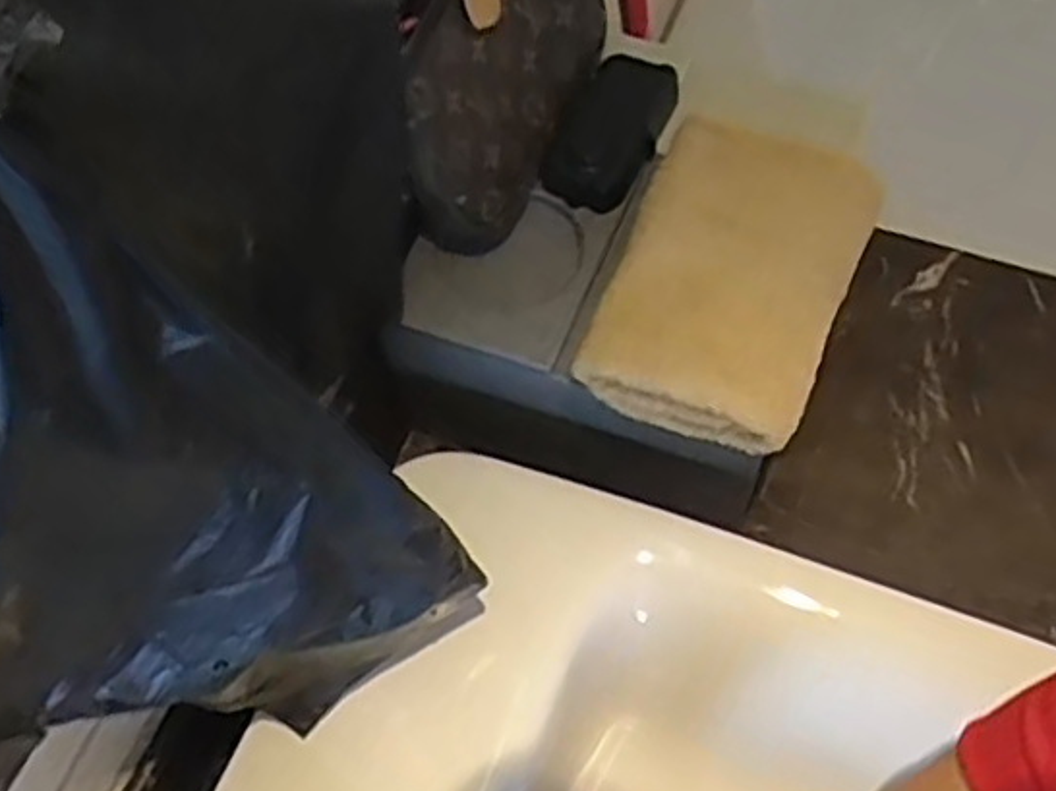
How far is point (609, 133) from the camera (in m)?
0.665
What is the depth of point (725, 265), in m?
0.569
